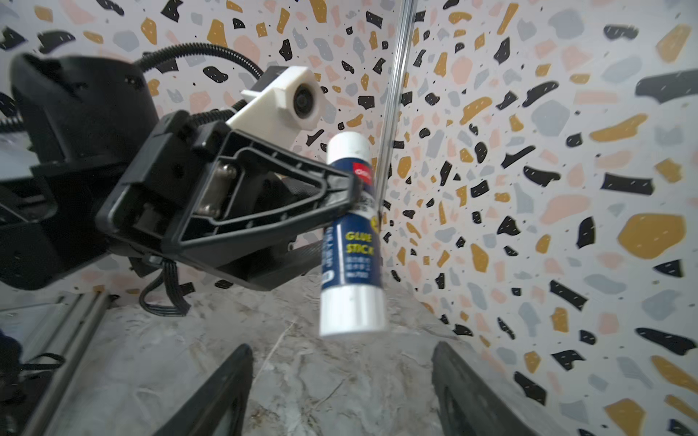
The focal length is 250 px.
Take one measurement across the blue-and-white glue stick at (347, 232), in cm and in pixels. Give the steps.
True size ≈ 2.3 cm
Endpoints: (324, 234), (378, 230)
Size in pixels = √((378 - 324)² + (234 - 230)²) = 54 px
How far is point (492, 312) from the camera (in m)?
0.536
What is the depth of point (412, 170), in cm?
72.1
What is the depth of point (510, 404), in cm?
43.9
